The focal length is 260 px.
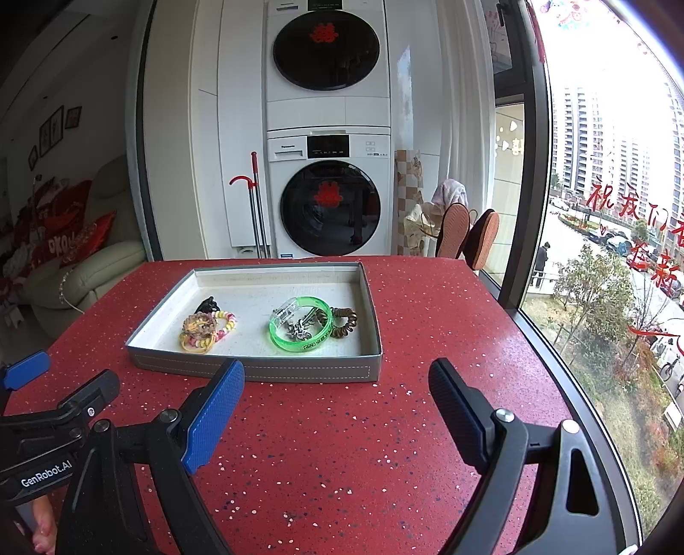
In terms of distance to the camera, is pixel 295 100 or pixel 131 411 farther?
pixel 295 100

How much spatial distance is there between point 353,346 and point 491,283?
1216 mm

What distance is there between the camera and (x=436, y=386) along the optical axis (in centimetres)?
9.5

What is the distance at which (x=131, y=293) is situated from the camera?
417 mm

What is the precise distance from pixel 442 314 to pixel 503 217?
118.1cm

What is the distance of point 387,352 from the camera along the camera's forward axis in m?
0.282

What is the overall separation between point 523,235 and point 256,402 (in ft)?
3.415

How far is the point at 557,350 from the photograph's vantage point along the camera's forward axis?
709mm

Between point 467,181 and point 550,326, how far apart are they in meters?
0.731

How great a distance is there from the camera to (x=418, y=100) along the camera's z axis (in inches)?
40.82

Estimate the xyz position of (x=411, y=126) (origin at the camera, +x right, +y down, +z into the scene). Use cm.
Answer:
(39.5, -84.6, 111.1)

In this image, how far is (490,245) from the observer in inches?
33.87

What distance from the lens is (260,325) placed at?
322 millimetres

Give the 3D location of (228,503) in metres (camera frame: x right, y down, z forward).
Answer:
(-0.078, 0.156, 0.134)

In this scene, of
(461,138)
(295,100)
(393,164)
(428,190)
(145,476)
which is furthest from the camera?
(428,190)

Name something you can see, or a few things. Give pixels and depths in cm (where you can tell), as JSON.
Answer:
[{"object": "grey tray", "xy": [257, 369], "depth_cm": 23.5}, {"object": "green bangle", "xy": [300, 323]}, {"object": "window", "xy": [607, 214]}, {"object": "black hair clip", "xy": [208, 304], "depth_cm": 33.7}, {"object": "brown coil hair tie", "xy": [344, 322]}]

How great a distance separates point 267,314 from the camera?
0.343 meters

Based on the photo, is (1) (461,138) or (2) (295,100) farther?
(2) (295,100)
